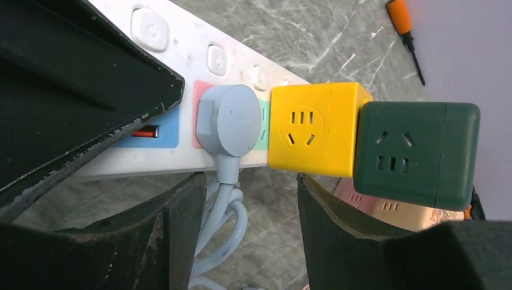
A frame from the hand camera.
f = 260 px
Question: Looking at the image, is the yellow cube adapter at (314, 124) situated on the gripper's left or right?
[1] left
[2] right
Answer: 2

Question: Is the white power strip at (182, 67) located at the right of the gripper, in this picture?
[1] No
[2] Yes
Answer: 1

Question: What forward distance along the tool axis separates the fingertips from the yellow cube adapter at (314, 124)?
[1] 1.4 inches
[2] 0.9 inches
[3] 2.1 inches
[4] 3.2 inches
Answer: 1

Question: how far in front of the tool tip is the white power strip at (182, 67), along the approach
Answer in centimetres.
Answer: 2.3 centimetres

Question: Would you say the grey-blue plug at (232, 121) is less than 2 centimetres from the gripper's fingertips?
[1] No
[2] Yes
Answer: 1

